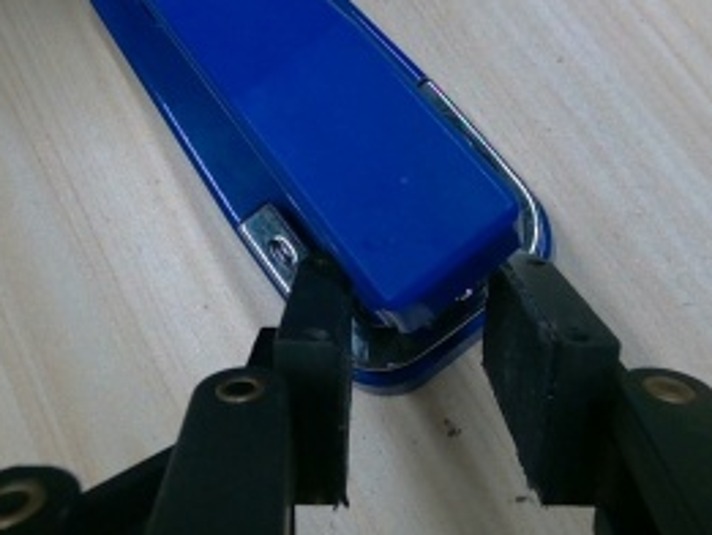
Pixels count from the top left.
Please report the distance between the lens and pixel (525, 173).
1. 33.2 centimetres
2. 8.8 centimetres
3. 21.3 centimetres
4. 13.7 centimetres

4. 13.7 centimetres

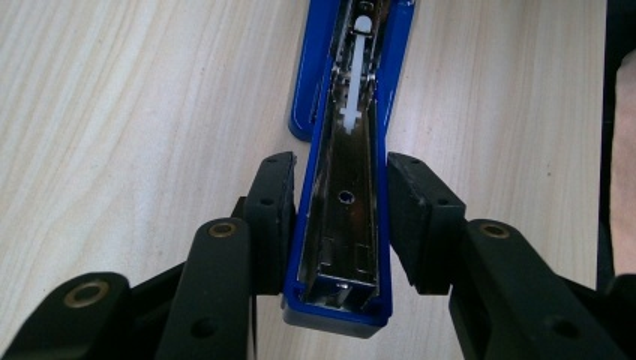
Please report the distance between the lens and the shiny metal staple channel located at (345, 186).
1. 8.6 centimetres
2. 13.5 centimetres
3. 5.5 centimetres
4. 21.3 centimetres

1. 8.6 centimetres

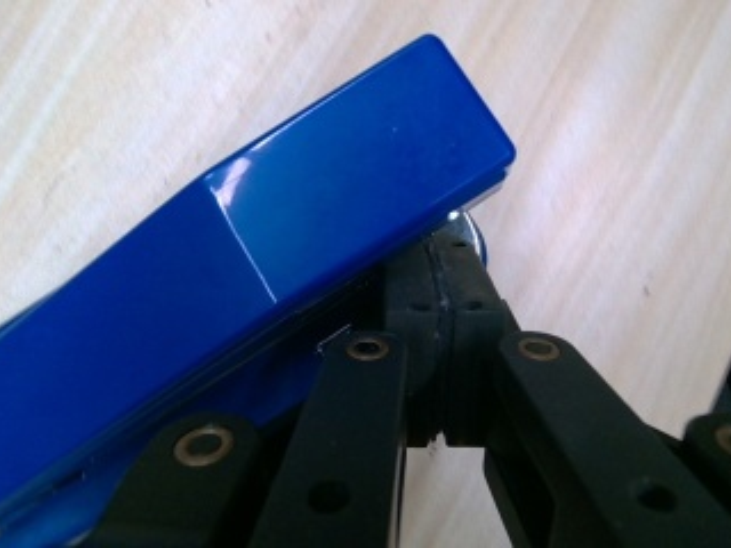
Please report the distance between the lens and the stapler located at (215, 309).
1. 8.6 centimetres
2. 4.1 centimetres

1. 8.6 centimetres

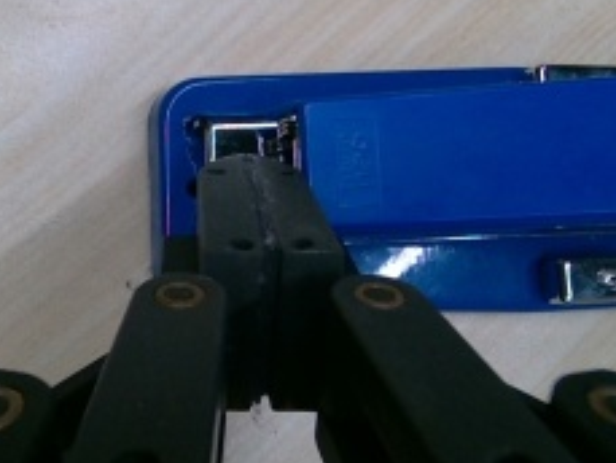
Please report the distance between the lens and pixel (213, 130).
1. 18.7 centimetres
2. 11.1 centimetres

2. 11.1 centimetres

